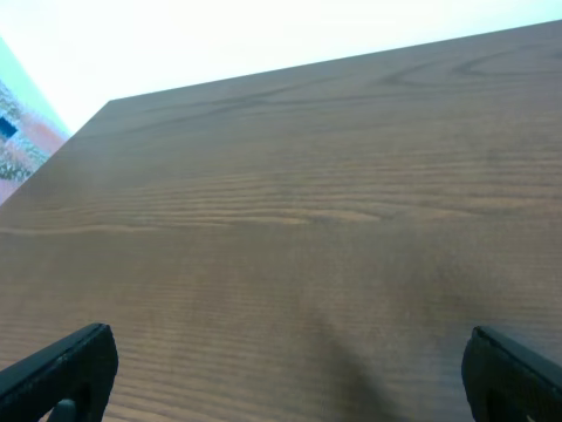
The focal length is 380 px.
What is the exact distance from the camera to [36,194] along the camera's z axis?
20.23 inches

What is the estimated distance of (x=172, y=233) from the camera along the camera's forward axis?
0.372 metres

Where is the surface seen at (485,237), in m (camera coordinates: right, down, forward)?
(0.149, 0.019, 0.274)

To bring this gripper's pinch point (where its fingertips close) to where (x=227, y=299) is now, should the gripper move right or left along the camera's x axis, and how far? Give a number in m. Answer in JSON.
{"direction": "left", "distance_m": 0.042}

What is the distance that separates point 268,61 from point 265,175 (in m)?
0.287

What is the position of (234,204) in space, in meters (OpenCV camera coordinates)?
(-0.046, -0.006, 0.381)

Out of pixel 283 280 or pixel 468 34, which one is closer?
pixel 283 280

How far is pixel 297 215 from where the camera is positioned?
1.131 ft

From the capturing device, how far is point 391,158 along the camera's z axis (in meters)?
0.369

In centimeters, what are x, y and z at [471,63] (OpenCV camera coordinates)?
(23.3, -18.0, 46.0)

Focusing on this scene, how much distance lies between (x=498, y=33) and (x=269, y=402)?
536 millimetres

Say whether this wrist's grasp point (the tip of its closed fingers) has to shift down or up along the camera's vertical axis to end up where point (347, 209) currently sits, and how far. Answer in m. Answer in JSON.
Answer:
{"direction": "up", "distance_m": 0.035}

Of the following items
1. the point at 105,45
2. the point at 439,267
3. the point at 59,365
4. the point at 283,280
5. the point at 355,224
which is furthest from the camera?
the point at 105,45

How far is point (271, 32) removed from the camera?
22.67 inches

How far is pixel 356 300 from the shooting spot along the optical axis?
0.868ft

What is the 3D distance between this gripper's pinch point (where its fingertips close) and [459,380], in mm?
164

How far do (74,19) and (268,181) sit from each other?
484 mm

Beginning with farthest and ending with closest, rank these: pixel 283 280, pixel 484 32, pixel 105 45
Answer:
pixel 105 45 > pixel 484 32 > pixel 283 280

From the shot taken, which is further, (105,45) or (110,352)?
(105,45)

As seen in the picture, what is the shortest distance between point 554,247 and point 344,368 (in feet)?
0.540

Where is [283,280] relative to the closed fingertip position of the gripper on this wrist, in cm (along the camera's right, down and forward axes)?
(0.2, 2.0, 19.9)

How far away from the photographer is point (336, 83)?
1.694ft

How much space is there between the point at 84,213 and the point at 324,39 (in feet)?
1.351

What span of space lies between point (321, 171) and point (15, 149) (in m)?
0.635

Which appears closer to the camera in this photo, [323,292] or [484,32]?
[323,292]

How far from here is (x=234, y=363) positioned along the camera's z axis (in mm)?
254

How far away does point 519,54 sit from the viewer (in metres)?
0.448
